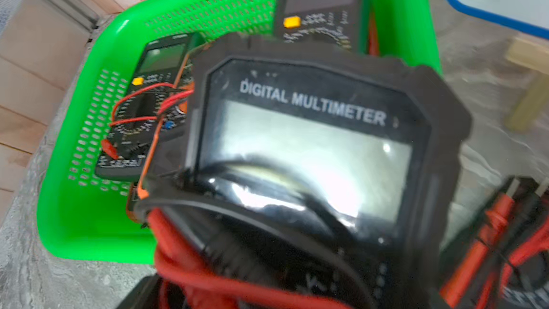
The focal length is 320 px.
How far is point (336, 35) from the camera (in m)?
0.25
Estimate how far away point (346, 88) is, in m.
0.08
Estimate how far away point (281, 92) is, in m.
0.09
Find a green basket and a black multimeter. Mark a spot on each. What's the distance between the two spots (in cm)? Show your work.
Green basket: at (223, 3), depth ≈ 36.1 cm
Black multimeter: at (322, 3), depth ≈ 27.6 cm
Difference in the image plane ≈ 10.5 cm
Depth difference = 36.1 - 27.6 = 8.5 cm
Distance = √(difference in the image plane² + depth difference²) = √(10.5² + 8.5²) = 13.5 cm
